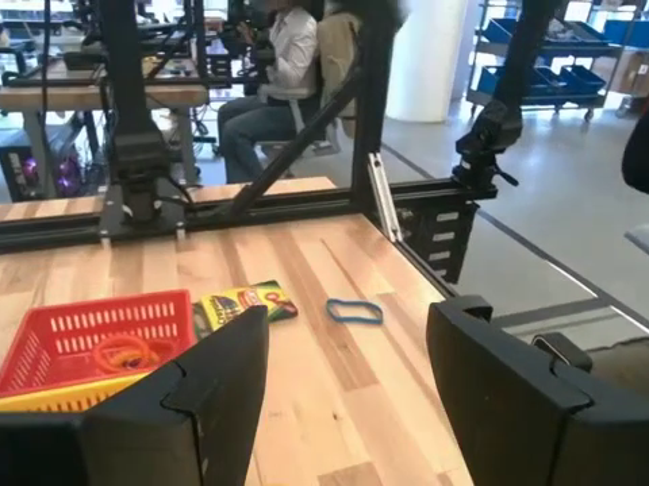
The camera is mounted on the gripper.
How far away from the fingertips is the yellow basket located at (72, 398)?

Roughly 32 cm.

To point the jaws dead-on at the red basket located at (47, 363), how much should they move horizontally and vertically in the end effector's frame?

27 cm left, then 19 cm down.

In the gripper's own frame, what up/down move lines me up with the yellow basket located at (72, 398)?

17 cm down.

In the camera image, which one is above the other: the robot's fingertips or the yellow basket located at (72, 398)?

The robot's fingertips.

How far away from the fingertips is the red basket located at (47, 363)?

Roughly 42 cm.

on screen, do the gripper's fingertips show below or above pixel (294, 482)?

Above.

